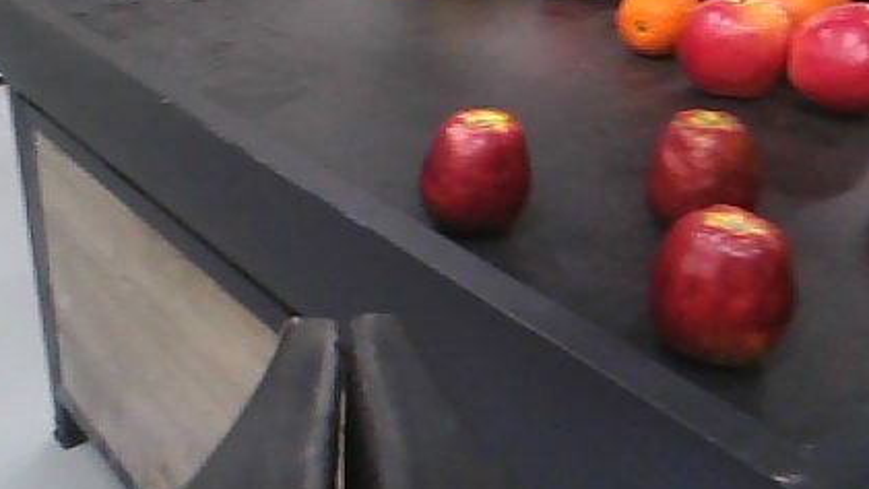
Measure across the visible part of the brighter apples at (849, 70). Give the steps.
Real span ≈ 9.3 cm
Endpoints: (849, 3), (849, 114)
Span in pixels = 114 − 3 = 111 px
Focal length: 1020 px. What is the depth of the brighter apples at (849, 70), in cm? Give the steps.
Distance = focal length × real span / span in pixels = 1020 × 9.3 / 111 = 85.5 cm
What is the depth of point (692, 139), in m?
0.67
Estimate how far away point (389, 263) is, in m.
0.56
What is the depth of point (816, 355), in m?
0.57
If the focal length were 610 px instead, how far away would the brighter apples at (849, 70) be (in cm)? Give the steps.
Distance = focal length × real span / span in pixels = 610 × 9.3 / 111 = 51.1 cm
